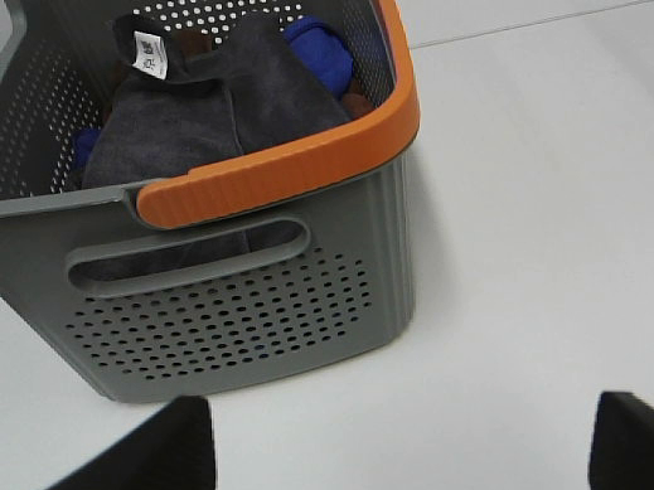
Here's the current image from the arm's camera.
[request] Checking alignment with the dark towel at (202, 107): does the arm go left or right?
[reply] Left.
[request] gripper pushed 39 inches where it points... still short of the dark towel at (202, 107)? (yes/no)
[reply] No.
